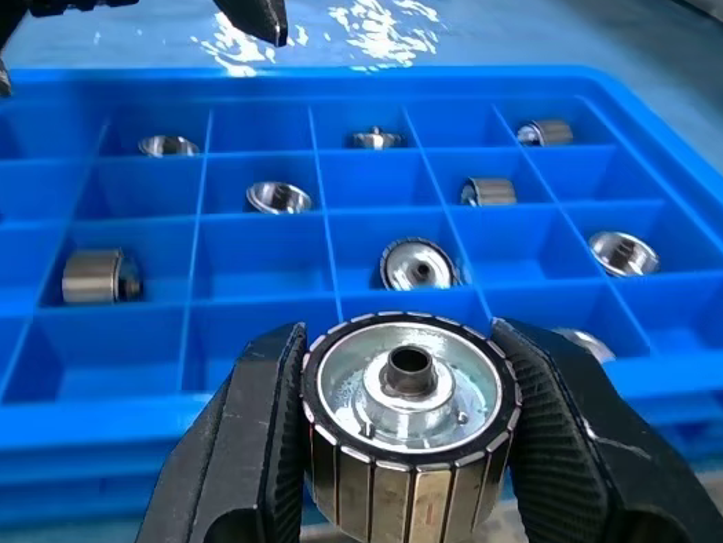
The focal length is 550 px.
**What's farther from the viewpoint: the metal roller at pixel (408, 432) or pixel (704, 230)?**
Pixel (704, 230)

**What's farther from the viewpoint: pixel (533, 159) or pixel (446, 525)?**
Pixel (533, 159)

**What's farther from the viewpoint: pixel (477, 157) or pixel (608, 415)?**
Pixel (477, 157)

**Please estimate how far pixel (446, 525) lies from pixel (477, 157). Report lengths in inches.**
9.3 in

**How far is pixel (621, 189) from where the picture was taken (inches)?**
11.2 in

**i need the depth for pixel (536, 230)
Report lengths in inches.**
10.3 in

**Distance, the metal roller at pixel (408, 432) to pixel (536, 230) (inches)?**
8.1 in

